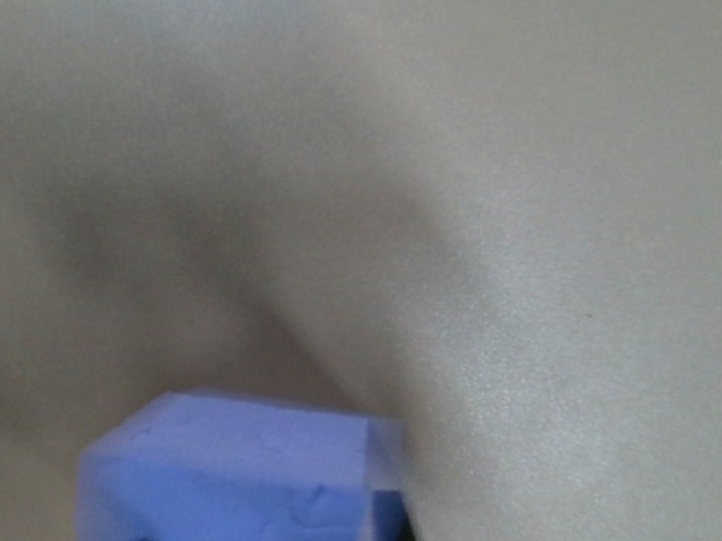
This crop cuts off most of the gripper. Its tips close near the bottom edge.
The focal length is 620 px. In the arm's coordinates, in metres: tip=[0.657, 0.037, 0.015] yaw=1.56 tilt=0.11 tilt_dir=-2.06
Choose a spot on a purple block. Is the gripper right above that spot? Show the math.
Purple block: pixel (246, 497)
Going straight down, the gripper lands at: (270, 517)
Error right in the image ~ 0.002 m
Error up in the image ~ 0.022 m
Image right, in the arm's axes = (cos(yaw), sin(yaw)) = (cos(1.56), sin(1.56)) = (0.011, 1.000)
Image up, in the arm's axes = (-sin(yaw), cos(yaw)) = (-1.000, 0.011)
Move = error right * image right + error up * image up = 0.002 * (0.011, 1.000) + 0.022 * (-1.000, 0.011) = (-0.022, 0.002) m
Target = tip + move = (0.657, 0.037) + (-0.022, 0.002) = (0.635, 0.039) m
Length of the move = sqrt((-0.022)**2 + 0.002**2) = 0.022 m
Lined up (within 0.02 m)? 0.022 >= 0.02, so no
